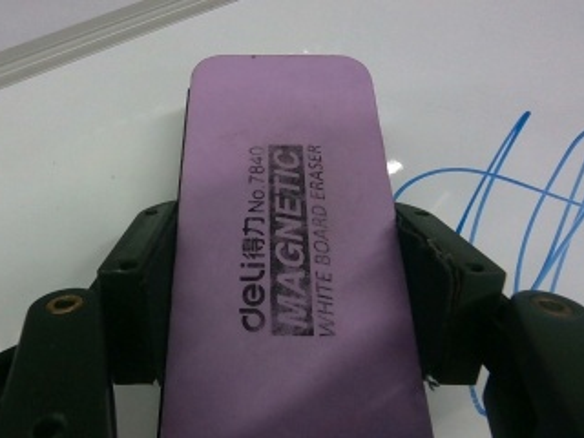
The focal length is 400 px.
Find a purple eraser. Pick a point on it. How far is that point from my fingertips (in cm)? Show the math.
Where the fingertips would meet: pixel (278, 245), depth ≈ 11.4 cm
Purple eraser: pixel (294, 364), depth ≈ 7.2 cm
Ahead = object depth - fingertip depth = 7.2 - 11.4 = -4.2 cm
Right of the fingertips ≈ 0.0 cm
Down from the fingertips ≈ 1.9 cm
Distance = √(ahead² + right² + down²) = √((-4.2)² + 0.0² + 1.9²) = 4.6 cm
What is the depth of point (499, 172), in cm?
12.9
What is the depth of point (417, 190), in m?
0.13
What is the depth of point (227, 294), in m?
0.08
